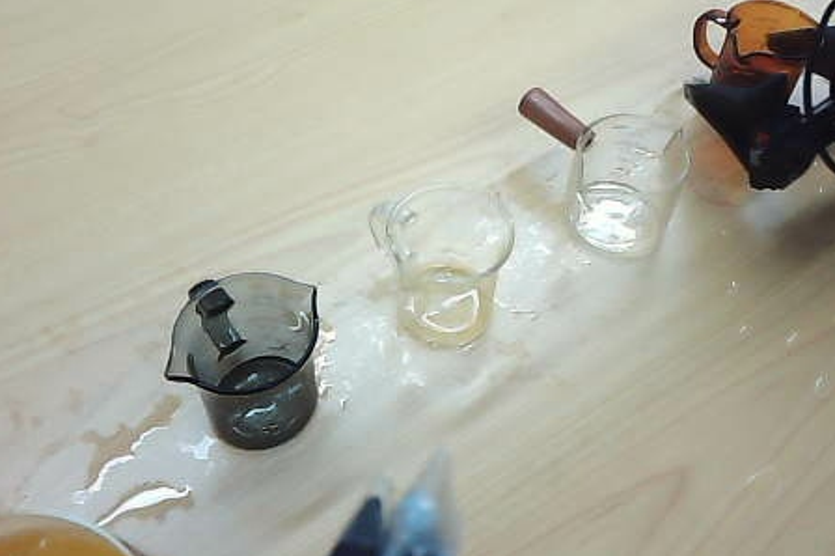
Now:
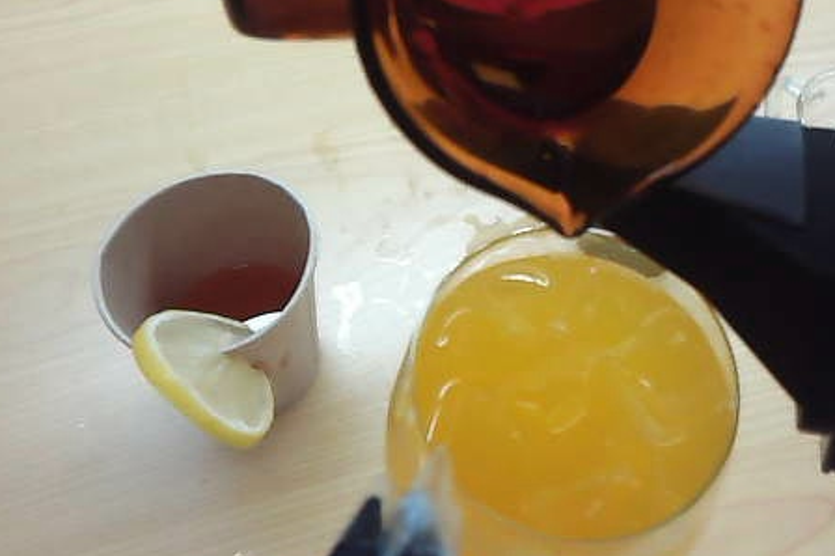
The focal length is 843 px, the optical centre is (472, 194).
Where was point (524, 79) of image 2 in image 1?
out of view
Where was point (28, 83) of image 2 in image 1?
out of view
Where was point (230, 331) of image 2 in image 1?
out of view
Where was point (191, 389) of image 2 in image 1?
out of view
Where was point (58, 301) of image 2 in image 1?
out of view
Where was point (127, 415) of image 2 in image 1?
out of view
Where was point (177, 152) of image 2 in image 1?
out of view
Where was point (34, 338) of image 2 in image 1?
out of view
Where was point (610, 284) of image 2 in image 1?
out of view
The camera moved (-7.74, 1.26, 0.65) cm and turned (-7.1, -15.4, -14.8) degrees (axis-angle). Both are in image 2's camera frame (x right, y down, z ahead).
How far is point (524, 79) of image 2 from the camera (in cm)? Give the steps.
Match in image 1: out of view, so can't triangulate
Depth ≈ 13.0 cm
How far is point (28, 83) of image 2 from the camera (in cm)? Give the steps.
Match in image 1: out of view, so can't triangulate
Depth ≈ 45.7 cm
